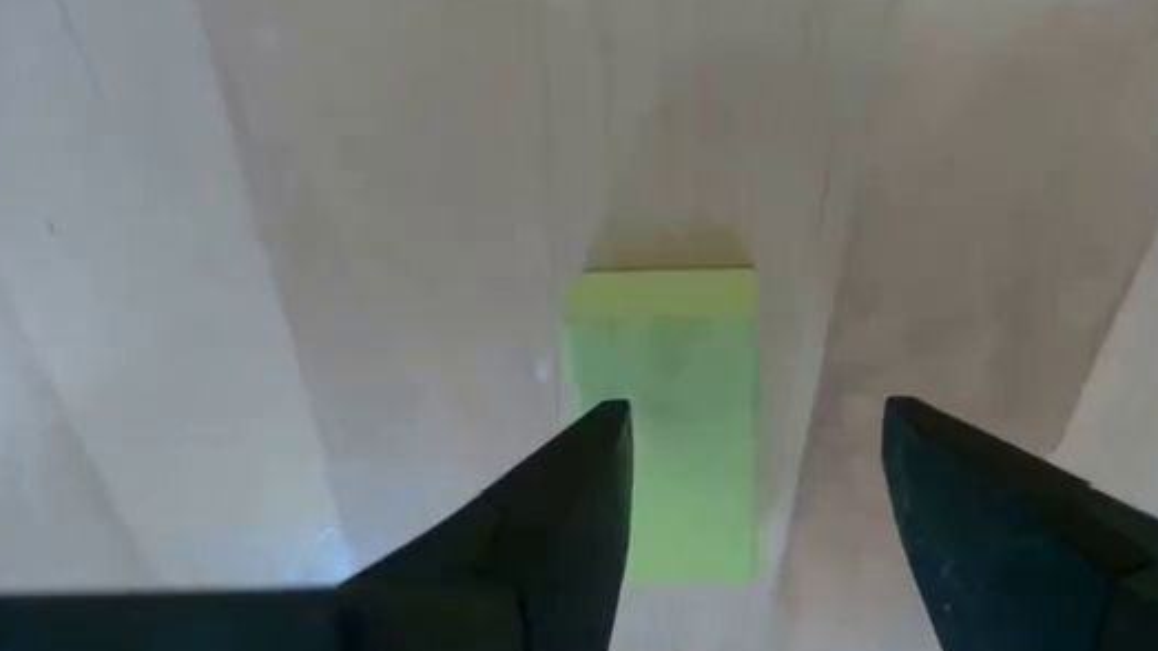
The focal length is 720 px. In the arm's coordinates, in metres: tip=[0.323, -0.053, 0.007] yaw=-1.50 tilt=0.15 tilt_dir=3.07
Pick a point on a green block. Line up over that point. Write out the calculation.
Green block: at (671, 430)
Going straight down, the gripper lands at: (754, 430)
Gap right in the image ≈ -0.012 m
Gap up in the image ≈ -0.001 m
Image right, in the arm's axes = (cos(yaw), sin(yaw)) = (cos(-1.50), sin(-1.50)) = (0.071, -0.997)
Image up, in the arm's axes = (-sin(yaw), cos(yaw)) = (0.997, 0.071)
Move = gap right × image right + gap up × image up = -0.012 × (0.071, -0.997) + (-0.001) × (0.997, 0.071) = (-0.002, 0.012) m
New position = tip + move = (0.323, -0.053) + (-0.002, 0.012) = (0.321, -0.041) m
Length of the move = √((-0.002)² + 0.012²) = 0.012 m
Lined up already (within 0.02 m)? 0.012 < 0.02, so yes
